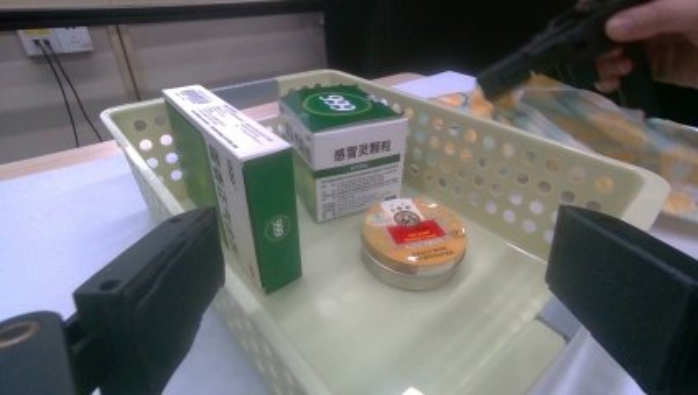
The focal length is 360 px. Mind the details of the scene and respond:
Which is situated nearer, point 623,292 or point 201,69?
point 623,292

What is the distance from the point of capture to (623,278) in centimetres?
7.1

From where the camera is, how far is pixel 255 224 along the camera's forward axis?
0.192 m

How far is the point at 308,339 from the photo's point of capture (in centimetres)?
19.5

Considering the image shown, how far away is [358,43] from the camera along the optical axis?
1.477m

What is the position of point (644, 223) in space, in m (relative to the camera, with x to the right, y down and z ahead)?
(0.127, 0.011, 0.153)

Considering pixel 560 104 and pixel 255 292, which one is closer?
pixel 255 292

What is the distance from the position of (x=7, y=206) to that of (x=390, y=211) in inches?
12.15

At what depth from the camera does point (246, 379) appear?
0.178 m

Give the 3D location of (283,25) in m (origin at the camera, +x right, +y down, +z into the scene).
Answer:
(-0.291, -0.768, 1.585)

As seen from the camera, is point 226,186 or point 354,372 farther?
point 226,186

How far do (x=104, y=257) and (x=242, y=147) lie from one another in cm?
14.7

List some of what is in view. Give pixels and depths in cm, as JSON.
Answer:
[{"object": "tall green-and-white box", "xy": [239, 190], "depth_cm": 18.6}, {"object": "pale yellow perforated basket", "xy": [527, 140], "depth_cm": 23.3}, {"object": "squarer green-topped box", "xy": [346, 148], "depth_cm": 25.5}, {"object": "round orange tin", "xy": [414, 239], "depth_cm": 23.1}]

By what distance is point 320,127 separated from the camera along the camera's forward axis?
24.7cm

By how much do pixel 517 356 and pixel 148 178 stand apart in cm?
17.5

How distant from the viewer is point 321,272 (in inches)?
9.30

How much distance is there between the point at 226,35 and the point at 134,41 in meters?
0.342

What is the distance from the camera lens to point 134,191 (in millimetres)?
311
